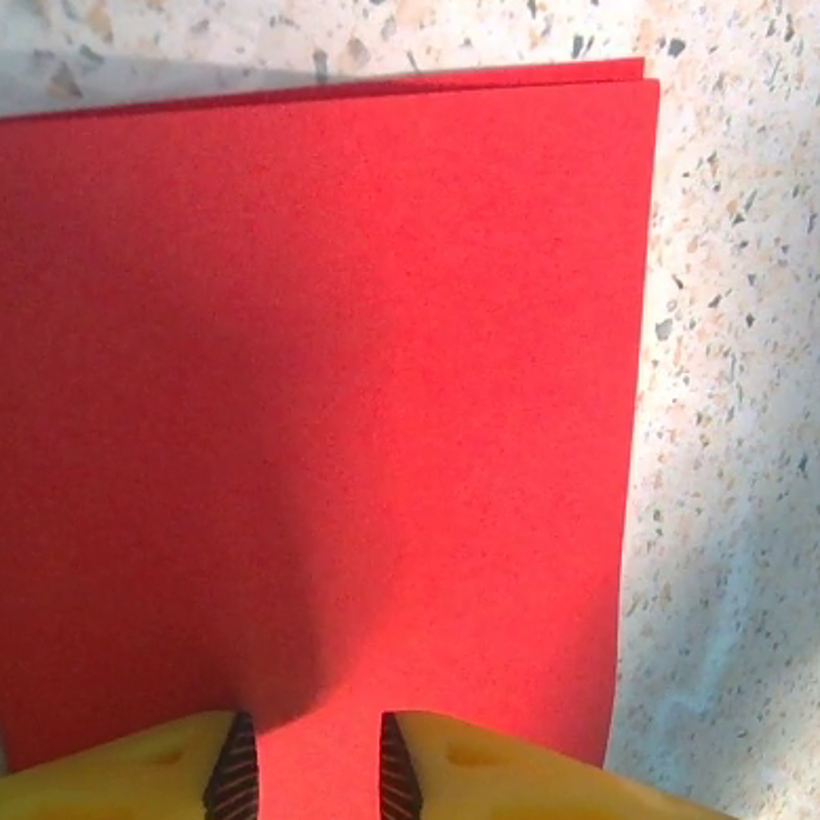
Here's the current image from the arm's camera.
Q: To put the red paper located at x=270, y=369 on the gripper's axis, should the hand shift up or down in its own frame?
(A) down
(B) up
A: (B) up
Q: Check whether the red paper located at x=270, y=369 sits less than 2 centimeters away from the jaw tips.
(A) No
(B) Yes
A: (A) No
